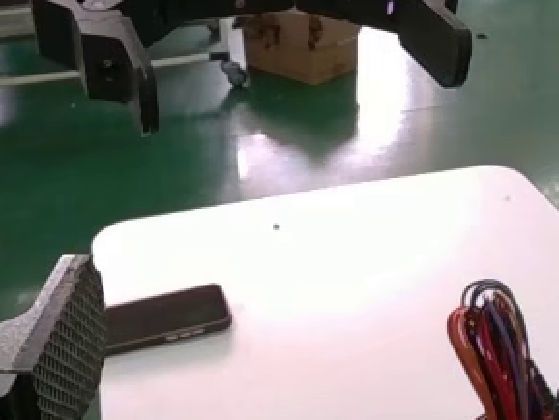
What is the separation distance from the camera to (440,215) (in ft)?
3.511

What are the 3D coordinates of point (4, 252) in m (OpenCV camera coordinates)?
(-0.750, 0.119, 2.344)

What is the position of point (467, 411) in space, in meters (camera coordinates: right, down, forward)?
(0.176, 0.188, 0.775)

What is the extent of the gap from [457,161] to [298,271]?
71.87 inches

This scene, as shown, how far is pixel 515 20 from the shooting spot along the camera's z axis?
378.5 centimetres

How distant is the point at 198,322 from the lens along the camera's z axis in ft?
2.954

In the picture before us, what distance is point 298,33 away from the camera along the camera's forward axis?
312.3 centimetres

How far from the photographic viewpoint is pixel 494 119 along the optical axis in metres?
2.969

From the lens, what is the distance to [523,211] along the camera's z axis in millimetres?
1072

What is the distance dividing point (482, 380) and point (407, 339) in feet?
1.786

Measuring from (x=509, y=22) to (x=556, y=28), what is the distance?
204 millimetres

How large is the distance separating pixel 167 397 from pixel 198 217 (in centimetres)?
33.3

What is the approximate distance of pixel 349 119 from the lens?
2986mm

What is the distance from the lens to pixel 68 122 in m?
3.035

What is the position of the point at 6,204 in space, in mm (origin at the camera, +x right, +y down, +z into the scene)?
(-812, -16, 2560)

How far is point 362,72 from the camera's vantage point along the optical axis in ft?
10.881
